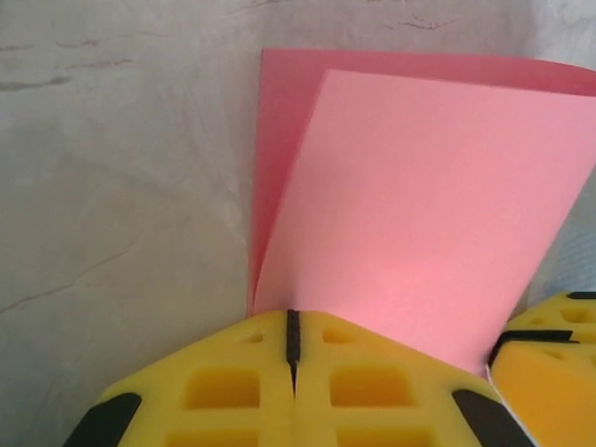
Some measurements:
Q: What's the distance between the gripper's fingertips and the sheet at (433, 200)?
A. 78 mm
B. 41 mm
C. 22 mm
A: B
